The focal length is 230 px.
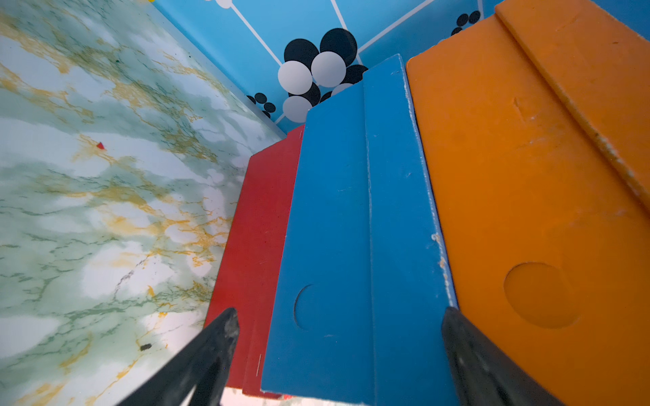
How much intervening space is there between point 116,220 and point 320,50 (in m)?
0.311

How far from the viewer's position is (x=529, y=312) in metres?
0.105

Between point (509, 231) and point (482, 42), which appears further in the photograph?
point (482, 42)

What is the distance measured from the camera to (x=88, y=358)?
160 millimetres

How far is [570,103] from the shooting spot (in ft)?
0.427

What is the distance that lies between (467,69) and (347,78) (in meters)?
0.224

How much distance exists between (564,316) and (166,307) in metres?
0.279

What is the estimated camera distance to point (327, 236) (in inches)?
6.91

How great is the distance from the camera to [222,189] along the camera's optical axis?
28.9 centimetres

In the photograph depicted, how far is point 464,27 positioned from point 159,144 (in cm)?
40.5

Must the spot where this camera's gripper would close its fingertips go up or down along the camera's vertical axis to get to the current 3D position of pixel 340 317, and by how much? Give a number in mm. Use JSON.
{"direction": "down", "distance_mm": 24}

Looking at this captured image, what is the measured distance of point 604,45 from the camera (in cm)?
13.5

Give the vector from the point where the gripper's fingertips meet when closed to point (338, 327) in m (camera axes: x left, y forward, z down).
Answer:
(-0.002, 0.045, 0.029)

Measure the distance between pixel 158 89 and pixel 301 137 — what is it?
16.3 cm

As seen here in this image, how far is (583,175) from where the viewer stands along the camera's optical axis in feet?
0.376

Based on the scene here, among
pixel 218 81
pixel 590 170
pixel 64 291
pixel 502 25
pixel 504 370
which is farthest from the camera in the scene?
pixel 218 81

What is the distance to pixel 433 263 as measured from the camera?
124 mm

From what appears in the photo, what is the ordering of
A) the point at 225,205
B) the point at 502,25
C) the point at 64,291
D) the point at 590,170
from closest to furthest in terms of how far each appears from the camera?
the point at 590,170 < the point at 64,291 < the point at 502,25 < the point at 225,205

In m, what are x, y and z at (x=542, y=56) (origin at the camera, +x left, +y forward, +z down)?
(-0.138, 0.152, -0.084)

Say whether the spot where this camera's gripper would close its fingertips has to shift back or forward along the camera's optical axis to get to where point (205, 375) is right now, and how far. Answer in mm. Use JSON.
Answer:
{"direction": "back", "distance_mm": 17}

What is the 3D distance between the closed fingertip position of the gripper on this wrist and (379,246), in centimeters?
5.9

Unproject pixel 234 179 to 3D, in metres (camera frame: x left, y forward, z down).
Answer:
(0.137, 0.309, -0.014)

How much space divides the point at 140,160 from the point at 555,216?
0.318m

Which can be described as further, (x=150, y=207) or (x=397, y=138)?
(x=150, y=207)

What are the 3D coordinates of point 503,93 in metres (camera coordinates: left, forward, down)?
(-0.116, 0.158, -0.063)

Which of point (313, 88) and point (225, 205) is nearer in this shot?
point (225, 205)

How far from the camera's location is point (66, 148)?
177mm
